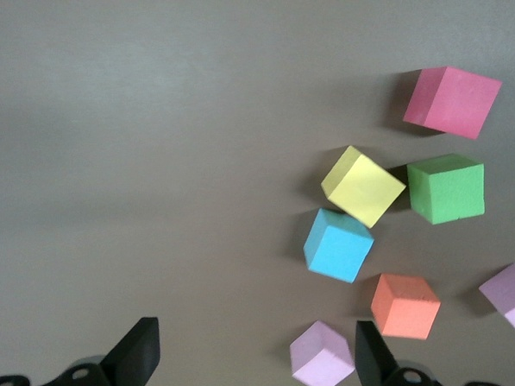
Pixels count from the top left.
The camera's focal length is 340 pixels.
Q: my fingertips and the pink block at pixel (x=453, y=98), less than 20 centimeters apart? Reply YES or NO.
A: NO
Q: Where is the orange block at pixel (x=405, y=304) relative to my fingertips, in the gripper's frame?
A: 17.2 centimeters right, 7.9 centimeters down and 25.4 centimeters forward
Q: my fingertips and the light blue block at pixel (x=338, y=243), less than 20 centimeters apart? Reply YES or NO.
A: NO
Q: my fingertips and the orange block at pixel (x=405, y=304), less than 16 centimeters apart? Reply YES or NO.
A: NO
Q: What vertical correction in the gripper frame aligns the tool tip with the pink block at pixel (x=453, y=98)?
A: 15.9 centimeters up
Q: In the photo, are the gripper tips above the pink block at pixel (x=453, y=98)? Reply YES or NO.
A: NO
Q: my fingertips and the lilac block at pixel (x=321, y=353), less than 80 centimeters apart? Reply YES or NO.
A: YES
